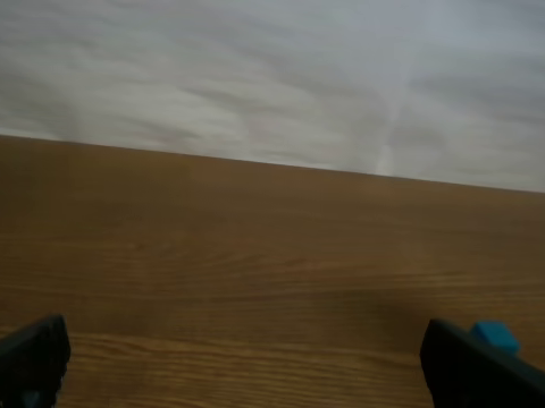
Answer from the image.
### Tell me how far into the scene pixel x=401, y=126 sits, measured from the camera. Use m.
0.628 meters

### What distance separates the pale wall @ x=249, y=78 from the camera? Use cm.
56.4 centimeters

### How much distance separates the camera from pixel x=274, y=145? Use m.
0.623 meters

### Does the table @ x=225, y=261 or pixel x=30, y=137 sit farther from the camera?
Pixel x=30, y=137

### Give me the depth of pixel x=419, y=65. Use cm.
58.2 centimeters

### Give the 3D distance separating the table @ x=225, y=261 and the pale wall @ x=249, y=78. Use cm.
30.8 centimeters

